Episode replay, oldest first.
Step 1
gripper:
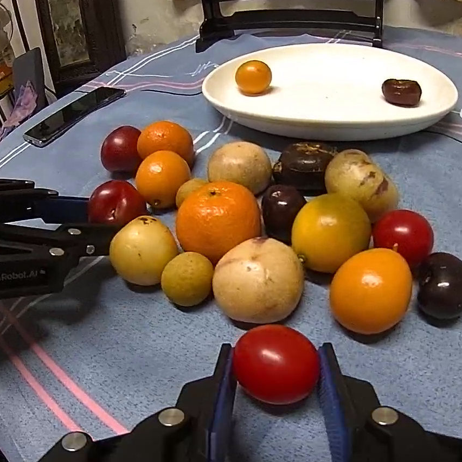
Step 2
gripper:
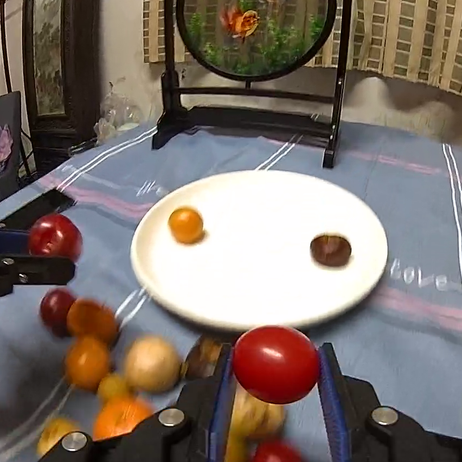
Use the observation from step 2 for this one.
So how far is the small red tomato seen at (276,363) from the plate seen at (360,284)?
Straight line: 7.7 inches.
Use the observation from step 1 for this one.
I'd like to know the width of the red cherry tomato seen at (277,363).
Approximately 1.1 inches.
